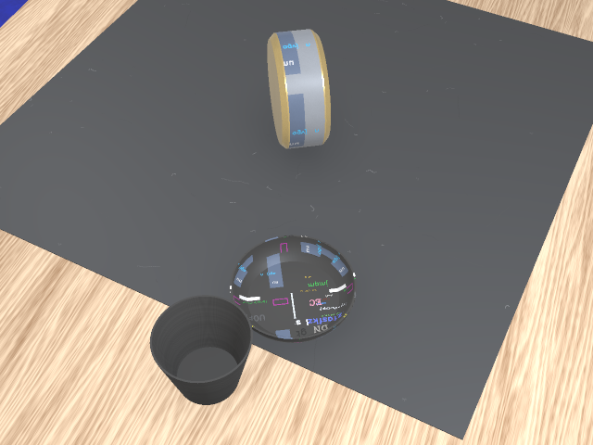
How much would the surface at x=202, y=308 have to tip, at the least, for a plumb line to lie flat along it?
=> ~13°
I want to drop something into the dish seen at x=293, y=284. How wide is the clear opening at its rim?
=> ~3.1 inches
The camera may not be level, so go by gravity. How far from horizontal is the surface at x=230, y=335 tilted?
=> ~77°
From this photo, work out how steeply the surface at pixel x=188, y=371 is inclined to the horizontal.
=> ~0°
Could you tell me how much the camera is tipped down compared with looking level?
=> ~50°
